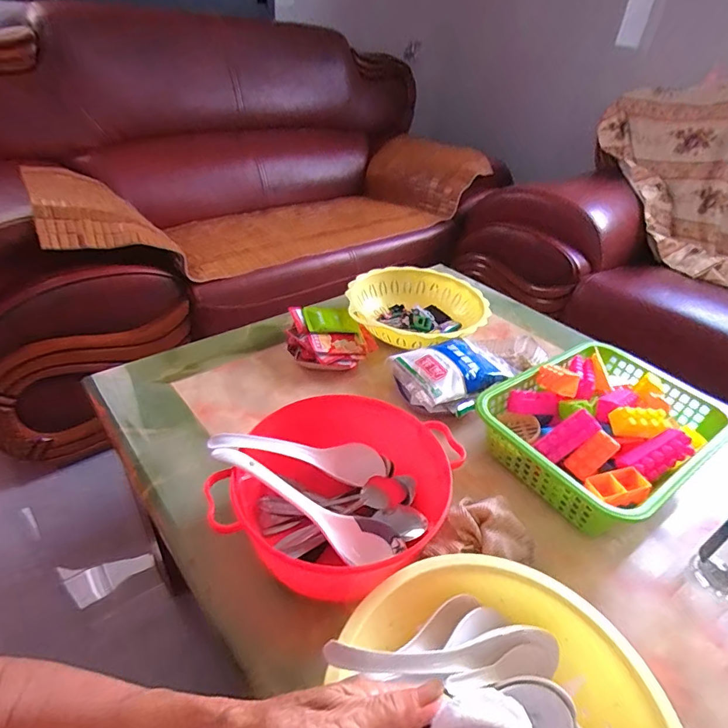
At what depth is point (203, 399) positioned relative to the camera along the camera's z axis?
65.9cm

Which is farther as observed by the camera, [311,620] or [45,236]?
[45,236]

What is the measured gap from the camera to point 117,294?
1018mm

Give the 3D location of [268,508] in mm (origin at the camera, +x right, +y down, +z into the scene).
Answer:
(-105, 160, 504)

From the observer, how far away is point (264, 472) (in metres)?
0.450

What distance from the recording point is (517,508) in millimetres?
556

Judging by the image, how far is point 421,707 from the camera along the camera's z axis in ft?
0.781

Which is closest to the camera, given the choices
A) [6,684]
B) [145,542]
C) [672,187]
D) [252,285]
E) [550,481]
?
[6,684]

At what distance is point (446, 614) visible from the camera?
404 mm

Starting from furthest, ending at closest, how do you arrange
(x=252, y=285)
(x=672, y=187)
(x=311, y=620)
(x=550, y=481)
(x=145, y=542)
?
(x=672, y=187) > (x=252, y=285) > (x=145, y=542) > (x=550, y=481) > (x=311, y=620)

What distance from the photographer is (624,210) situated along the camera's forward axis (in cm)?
151.8

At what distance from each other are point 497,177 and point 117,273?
1.312 meters

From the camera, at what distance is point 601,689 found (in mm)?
374

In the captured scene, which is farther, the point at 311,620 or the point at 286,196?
the point at 286,196

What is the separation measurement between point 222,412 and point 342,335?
8.74 inches

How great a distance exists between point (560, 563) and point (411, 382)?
290 millimetres

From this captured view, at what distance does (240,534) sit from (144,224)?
33.34 inches

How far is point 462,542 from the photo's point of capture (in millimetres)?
474

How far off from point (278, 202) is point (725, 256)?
4.883ft

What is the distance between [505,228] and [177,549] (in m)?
1.328

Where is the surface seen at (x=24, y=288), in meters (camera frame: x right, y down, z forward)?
(-0.690, -0.153, 0.931)

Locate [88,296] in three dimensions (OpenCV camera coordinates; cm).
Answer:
(-59.9, -14.7, 99.2)
